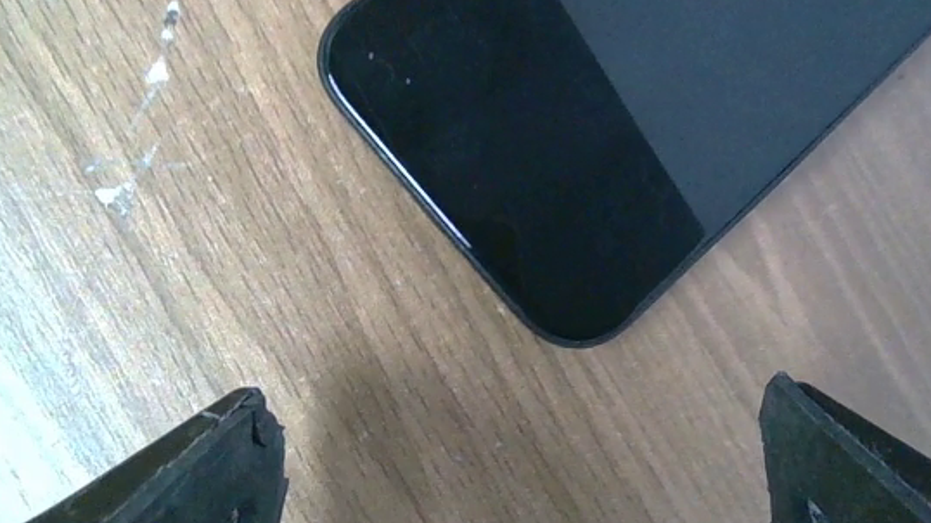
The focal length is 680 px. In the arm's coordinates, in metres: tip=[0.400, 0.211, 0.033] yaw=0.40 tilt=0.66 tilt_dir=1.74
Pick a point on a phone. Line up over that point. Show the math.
Phone: pixel (611, 58)
Going straight down, the gripper lands at: (503, 406)
Gap right in the picture ~ 0.018 m
Gap up in the picture ~ 0.059 m
Picture right, in the arm's axes = (cos(yaw), sin(yaw)) = (cos(0.40), sin(0.40)) = (0.921, 0.389)
Picture up, in the arm's axes = (-sin(yaw), cos(yaw)) = (-0.389, 0.921)
Move = gap right * picture right + gap up * picture up = 0.018 * (0.921, 0.389) + 0.059 * (-0.389, 0.921) = (-0.006, 0.061) m
New position = tip + move = (0.400, 0.211) + (-0.006, 0.061) = (0.394, 0.272) m
Distance to move = sqrt((-0.006)**2 + 0.061**2) = 0.061 m
Lined up before moving (within 0.02 m)? 0.061 >= 0.02, so no
